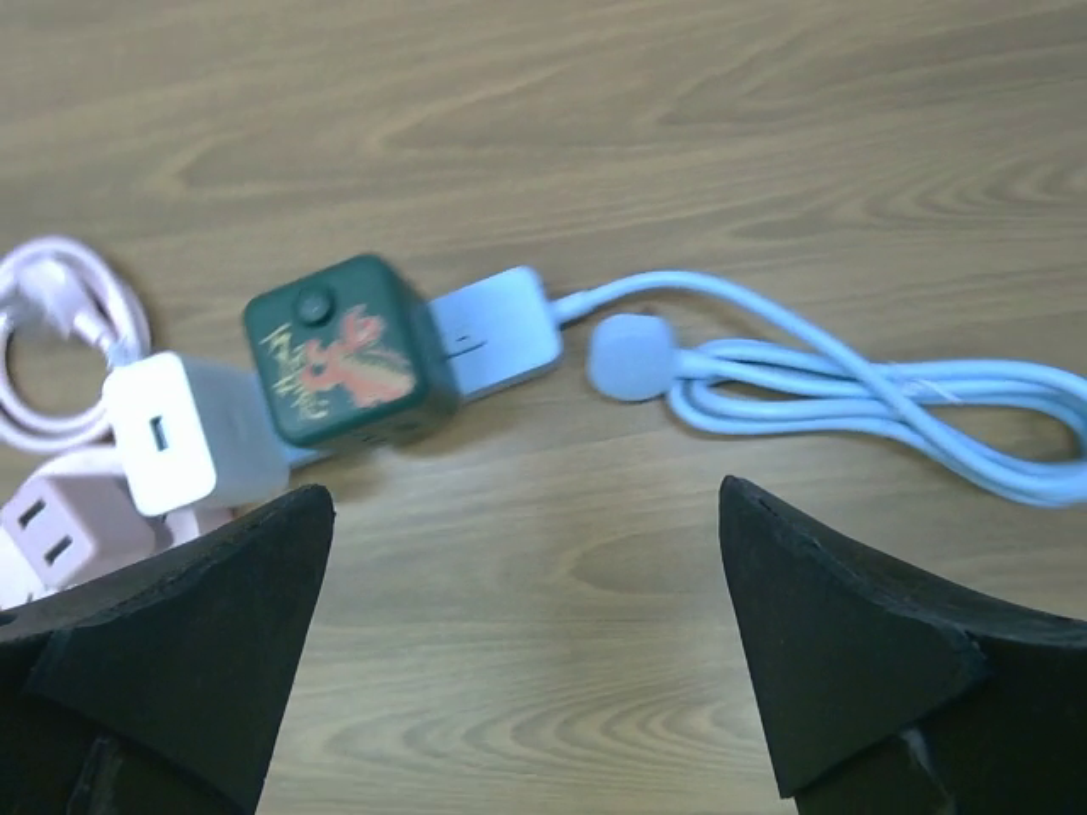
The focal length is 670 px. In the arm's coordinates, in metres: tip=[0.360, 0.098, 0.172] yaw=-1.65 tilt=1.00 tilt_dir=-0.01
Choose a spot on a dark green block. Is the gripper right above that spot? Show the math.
Dark green block: pixel (352, 365)
Spot straight below the gripper: (572, 496)
Gap right in the image ≈ -0.067 m
Gap up in the image ≈ 0.044 m
Image right, in the arm's axes = (cos(yaw), sin(yaw)) = (cos(-1.65), sin(-1.65)) = (-0.079, -0.997)
Image up, in the arm's axes = (-sin(yaw), cos(yaw)) = (0.997, -0.079)
Move = gap right × image right + gap up × image up = -0.067 × (-0.079, -0.997) + 0.044 × (0.997, -0.079) = (0.049, 0.063) m
New position = tip + move = (0.360, 0.098) + (0.049, 0.063) = (0.409, 0.161) m
Length of the move = √(0.049² + 0.063²) = 0.080 m
Lined up (within 0.02 m)? 0.080 ≥ 0.02, so no
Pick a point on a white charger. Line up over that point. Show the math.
White charger: pixel (197, 442)
Spot straight below the gripper: (572, 496)
Gap right in the image ≈ -0.123 m
Gap up in the image ≈ 0.019 m
Image right, in the arm's axes = (cos(yaw), sin(yaw)) = (cos(-1.65), sin(-1.65)) = (-0.079, -0.997)
Image up, in the arm's axes = (-sin(yaw), cos(yaw)) = (0.997, -0.079)
Move = gap right × image right + gap up × image up = -0.123 × (-0.079, -0.997) + 0.019 × (0.997, -0.079) = (0.029, 0.121) m
New position = tip + move = (0.360, 0.098) + (0.029, 0.121) = (0.389, 0.219) m
Length of the move = √(0.029² + 0.121²) = 0.124 m
Already lined up (within 0.02 m)? 0.124 ≥ 0.02, so no
